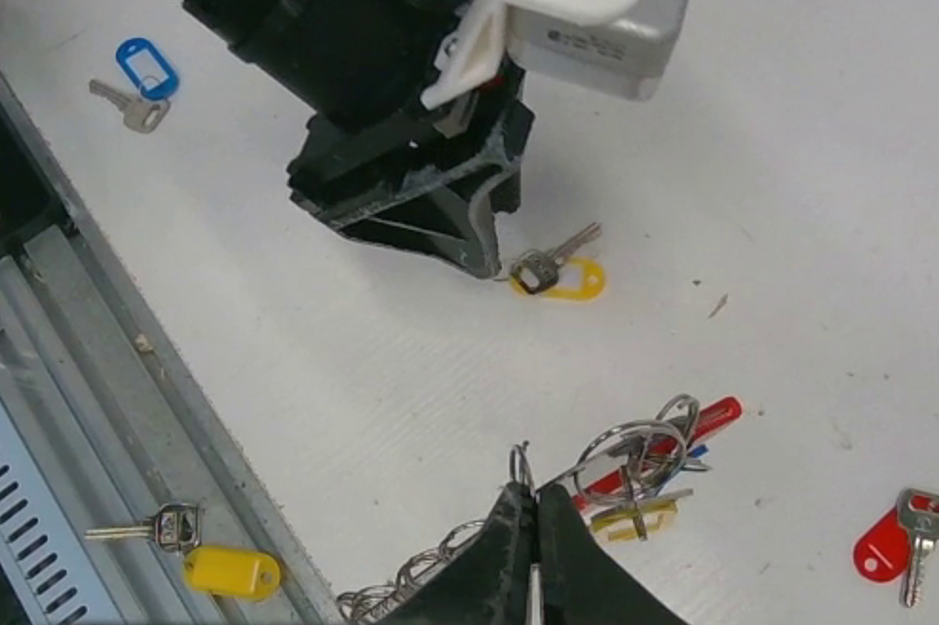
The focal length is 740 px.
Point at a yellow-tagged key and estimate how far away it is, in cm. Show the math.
Pixel: (219, 570)
Endpoints: (184, 566), (280, 578)
Span in the image = sqrt((280 - 184)^2 + (578 - 566)^2) = 97 px
Physical span: about 4.7 cm
Depth = focal length * physical span / span in the image = 740 * 4.7 / 97 = 35.9 cm
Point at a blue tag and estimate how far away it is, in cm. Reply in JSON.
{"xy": [137, 57], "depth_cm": 42.4}
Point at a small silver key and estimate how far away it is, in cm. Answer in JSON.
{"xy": [143, 114], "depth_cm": 41.4}
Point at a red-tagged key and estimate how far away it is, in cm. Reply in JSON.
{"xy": [881, 551], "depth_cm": 33.3}
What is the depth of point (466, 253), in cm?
31.2
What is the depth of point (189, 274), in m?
0.39
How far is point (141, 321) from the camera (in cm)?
38.9
